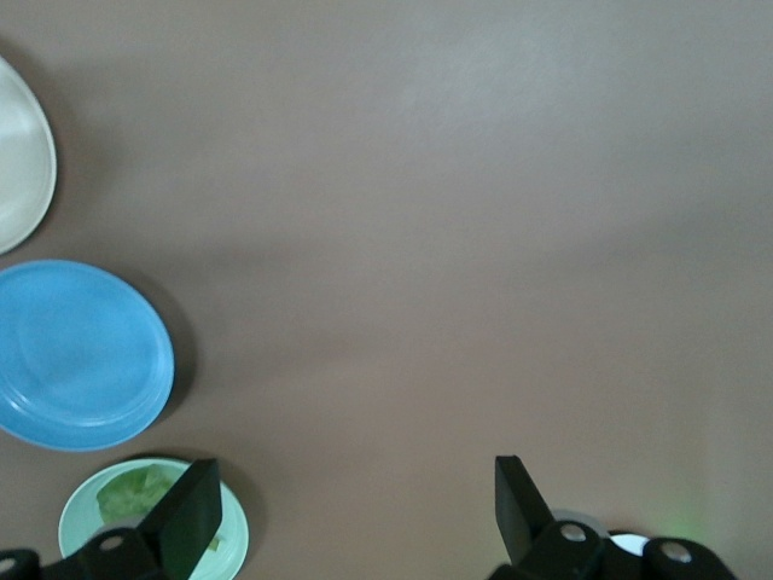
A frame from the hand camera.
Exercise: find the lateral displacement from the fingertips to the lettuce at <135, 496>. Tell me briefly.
About 25.6 cm to the left, I think.
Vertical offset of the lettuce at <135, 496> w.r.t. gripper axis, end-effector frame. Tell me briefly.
Looks like 19.5 cm down.
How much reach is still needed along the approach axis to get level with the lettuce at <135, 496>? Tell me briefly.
31.1 cm along the approach axis.
